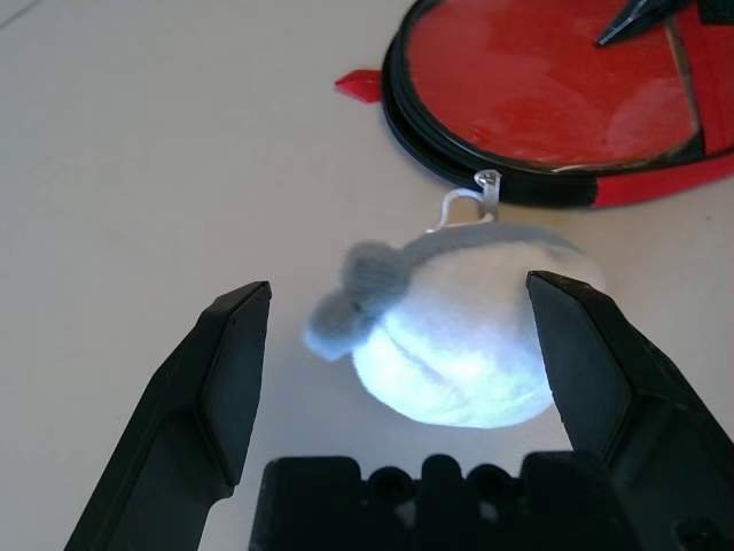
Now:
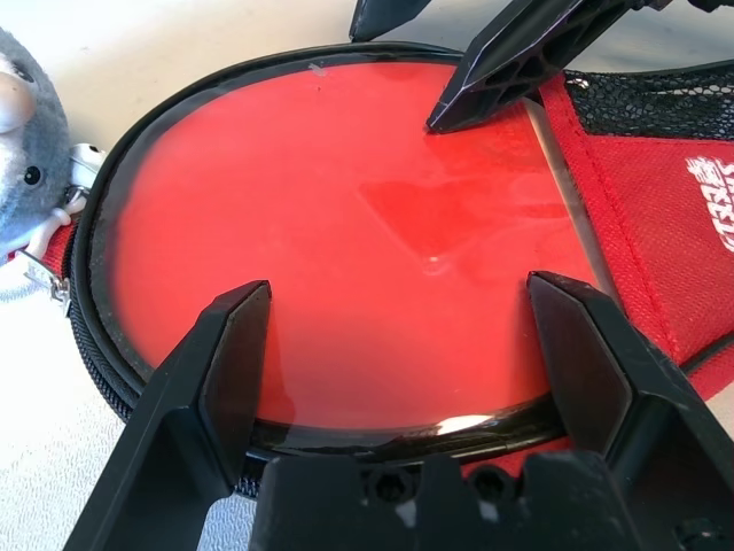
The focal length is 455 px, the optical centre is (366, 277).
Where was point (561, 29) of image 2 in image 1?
out of view
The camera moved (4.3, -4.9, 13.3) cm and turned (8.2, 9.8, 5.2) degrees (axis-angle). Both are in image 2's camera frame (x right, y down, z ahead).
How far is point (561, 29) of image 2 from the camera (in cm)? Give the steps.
Match in image 1: out of view, so can't triangulate
Estimated depth ≈ 14.6 cm
